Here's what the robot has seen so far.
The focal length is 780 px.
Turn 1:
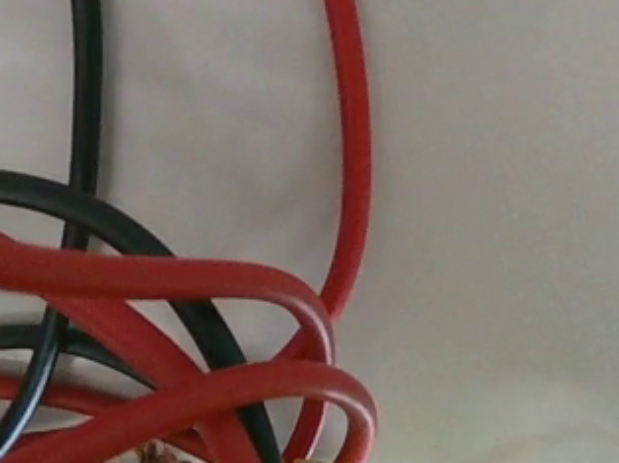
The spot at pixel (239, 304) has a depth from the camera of 9.8 centimetres.
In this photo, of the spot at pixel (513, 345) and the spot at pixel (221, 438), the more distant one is the spot at pixel (513, 345).
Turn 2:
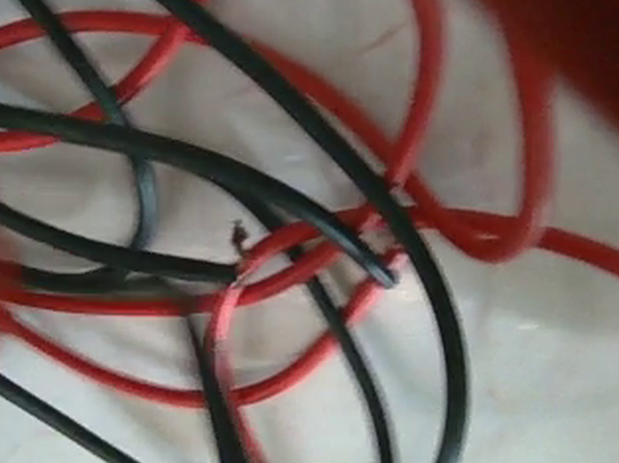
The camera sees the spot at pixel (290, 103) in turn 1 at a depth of 8.7 centimetres.
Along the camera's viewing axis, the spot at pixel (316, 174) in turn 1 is 8.9 centimetres out.
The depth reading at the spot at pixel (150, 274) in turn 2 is 13.0 centimetres.
